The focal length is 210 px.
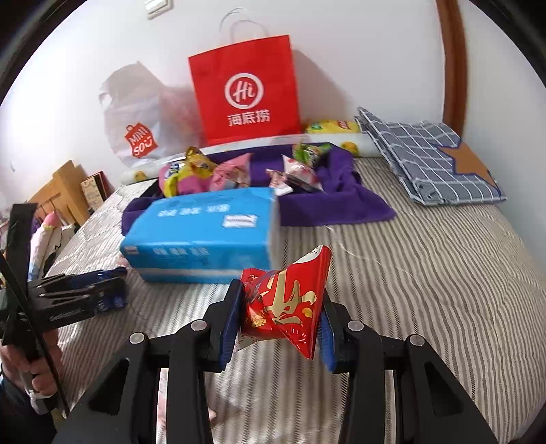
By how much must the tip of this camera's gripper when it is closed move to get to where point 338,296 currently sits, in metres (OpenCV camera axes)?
(0.050, 0.017, 0.037)

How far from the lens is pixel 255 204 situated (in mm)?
181

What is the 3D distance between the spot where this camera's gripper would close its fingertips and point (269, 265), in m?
0.04

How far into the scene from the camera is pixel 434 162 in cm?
29.4

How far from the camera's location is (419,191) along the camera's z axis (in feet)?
0.78

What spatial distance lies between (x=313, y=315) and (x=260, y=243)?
7.5 centimetres

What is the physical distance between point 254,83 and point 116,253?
40.5cm

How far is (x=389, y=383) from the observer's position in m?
0.10

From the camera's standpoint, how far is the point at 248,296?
0.344ft

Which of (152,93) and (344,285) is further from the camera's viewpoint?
(152,93)

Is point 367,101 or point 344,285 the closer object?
point 344,285

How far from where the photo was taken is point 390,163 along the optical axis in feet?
1.04

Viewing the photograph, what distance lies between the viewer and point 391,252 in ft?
0.64

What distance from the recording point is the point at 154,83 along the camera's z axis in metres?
0.34

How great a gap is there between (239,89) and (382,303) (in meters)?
0.45

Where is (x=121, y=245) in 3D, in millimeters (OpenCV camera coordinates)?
(-154, 13, 166)

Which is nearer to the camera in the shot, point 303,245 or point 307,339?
point 307,339

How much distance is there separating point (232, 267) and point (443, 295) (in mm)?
192

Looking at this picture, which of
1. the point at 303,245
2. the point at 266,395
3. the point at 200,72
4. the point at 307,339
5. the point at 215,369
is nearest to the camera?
the point at 215,369

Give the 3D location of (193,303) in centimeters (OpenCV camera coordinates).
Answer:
(-7.7, 6.5, 17.4)

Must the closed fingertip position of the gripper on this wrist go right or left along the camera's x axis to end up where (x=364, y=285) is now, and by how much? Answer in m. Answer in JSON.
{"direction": "right", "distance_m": 0.076}

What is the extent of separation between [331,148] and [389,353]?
0.35 m

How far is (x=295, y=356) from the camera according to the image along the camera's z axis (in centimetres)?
13.1

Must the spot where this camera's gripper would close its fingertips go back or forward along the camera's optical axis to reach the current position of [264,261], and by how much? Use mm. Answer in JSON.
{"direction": "forward", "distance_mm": 31}

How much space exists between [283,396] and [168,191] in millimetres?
283

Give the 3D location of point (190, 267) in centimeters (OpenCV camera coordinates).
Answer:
(-7.6, 3.1, 17.3)

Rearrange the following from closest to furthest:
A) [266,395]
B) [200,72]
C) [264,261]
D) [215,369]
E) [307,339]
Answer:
[215,369], [307,339], [266,395], [264,261], [200,72]
